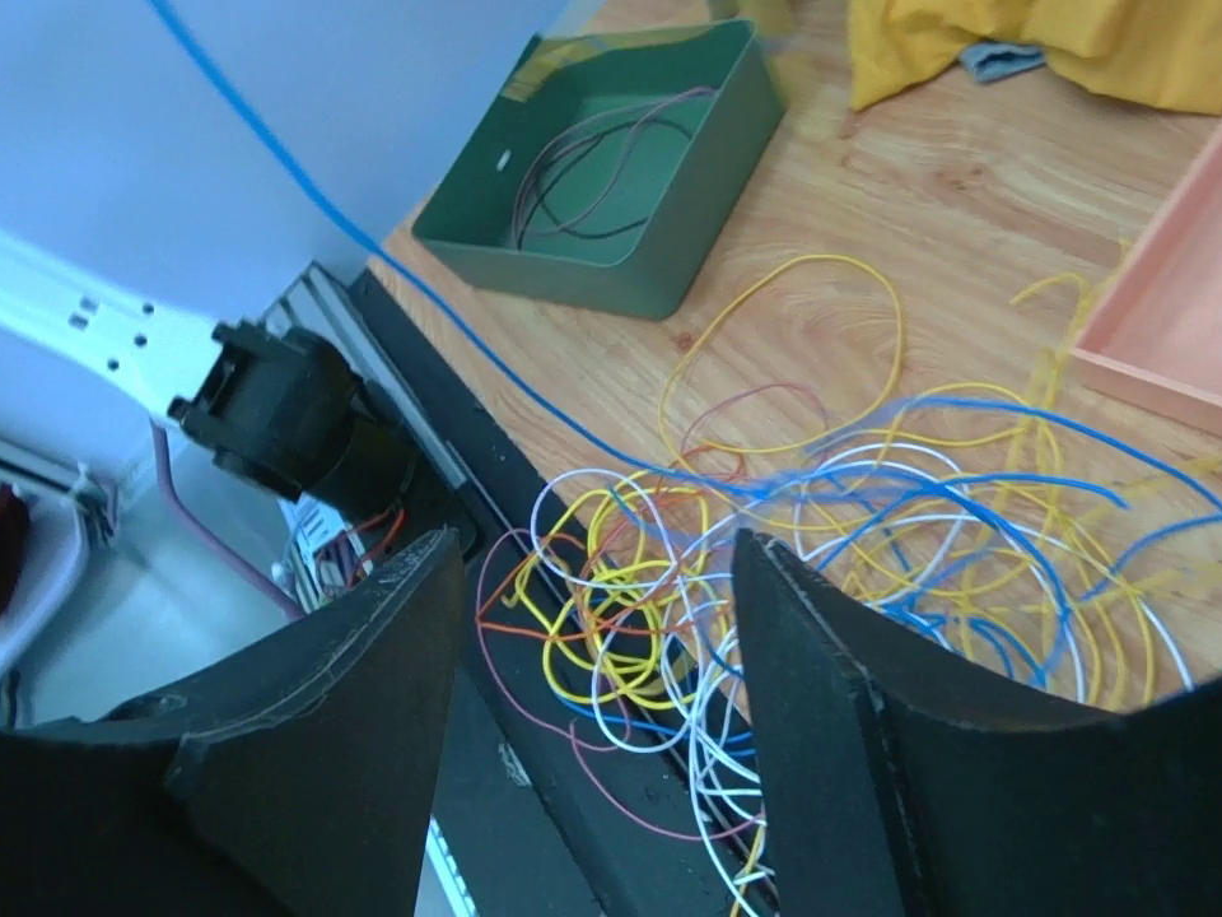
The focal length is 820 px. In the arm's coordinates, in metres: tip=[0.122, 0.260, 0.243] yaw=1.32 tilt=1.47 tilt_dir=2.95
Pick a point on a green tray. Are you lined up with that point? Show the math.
Green tray: pixel (621, 275)
Where the gripper would land if lowered vertically: (910, 777)
Error right in the picture ≈ -0.091 m
Error up in the picture ≈ 0.267 m
Picture right, in the arm's axes = (cos(yaw), sin(yaw)) = (cos(1.32), sin(1.32)) = (0.248, 0.969)
Picture up, in the arm's axes = (-sin(yaw), cos(yaw)) = (-0.969, 0.248)
Move = error right × picture right + error up × picture up = -0.091 × (0.248, 0.969) + 0.267 × (-0.969, 0.248) = (-0.281, -0.022) m
Target = tip + move = (0.122, 0.260) + (-0.281, -0.022) = (-0.159, 0.238) m
Distance to move = √((-0.281)² + (-0.022)²) = 0.282 m
Lined up (within 0.02 m)? 0.282 ≥ 0.02, so no
